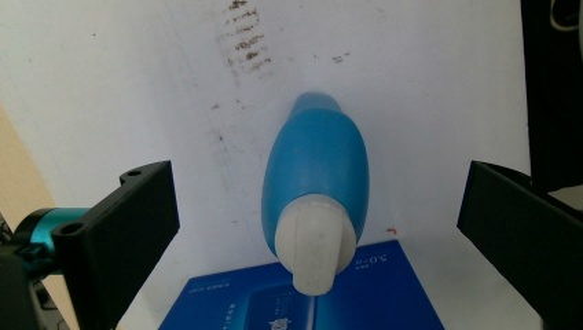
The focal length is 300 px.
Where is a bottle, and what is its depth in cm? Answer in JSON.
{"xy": [314, 201], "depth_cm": 12.2}
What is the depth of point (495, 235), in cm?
8.5
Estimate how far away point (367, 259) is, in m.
0.31
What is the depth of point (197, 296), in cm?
32.0
